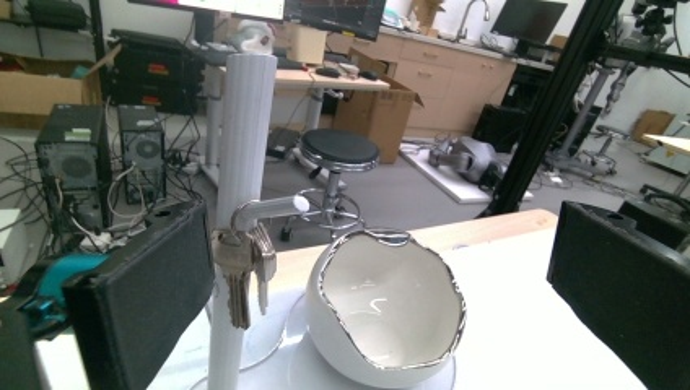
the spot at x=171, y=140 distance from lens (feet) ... 7
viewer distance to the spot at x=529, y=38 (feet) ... 11
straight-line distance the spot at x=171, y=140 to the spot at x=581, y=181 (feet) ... 11
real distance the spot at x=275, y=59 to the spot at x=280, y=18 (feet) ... 5
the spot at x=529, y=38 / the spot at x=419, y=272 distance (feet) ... 13
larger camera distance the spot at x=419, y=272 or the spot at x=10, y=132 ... spot at x=10, y=132
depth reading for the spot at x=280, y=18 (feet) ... 5
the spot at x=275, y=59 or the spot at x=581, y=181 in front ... spot at x=275, y=59
